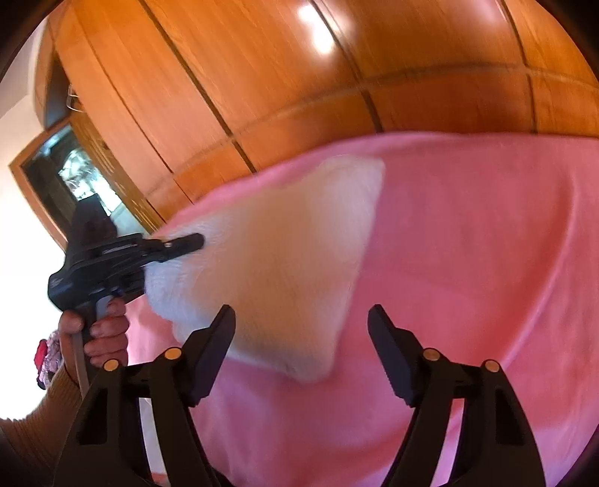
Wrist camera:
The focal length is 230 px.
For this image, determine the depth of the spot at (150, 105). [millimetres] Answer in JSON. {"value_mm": 521}
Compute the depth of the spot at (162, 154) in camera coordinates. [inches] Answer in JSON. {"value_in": 25.6}
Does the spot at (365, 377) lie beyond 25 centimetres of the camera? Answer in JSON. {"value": false}
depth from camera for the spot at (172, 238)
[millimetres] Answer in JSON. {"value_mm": 237}
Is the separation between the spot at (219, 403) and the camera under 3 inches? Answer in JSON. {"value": false}
